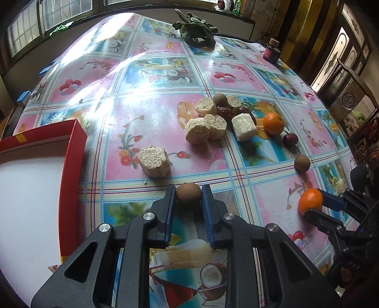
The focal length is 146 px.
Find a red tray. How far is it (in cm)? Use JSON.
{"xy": [73, 151], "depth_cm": 10.4}
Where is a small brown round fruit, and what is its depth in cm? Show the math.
Location: (188, 195)
Edges: (187, 182), (189, 207)
Span in pixels = sqrt((189 - 187)**2 + (207 - 182)**2) = 25 px
Actual span ~ 2.0 cm
Depth = focal length * actual span / span in pixels = 146 * 2.0 / 25 = 11.7 cm
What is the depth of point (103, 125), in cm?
16.0
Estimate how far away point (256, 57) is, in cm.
37.2
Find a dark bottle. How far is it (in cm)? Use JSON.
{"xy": [271, 51], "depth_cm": 34.3}
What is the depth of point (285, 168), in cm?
16.0
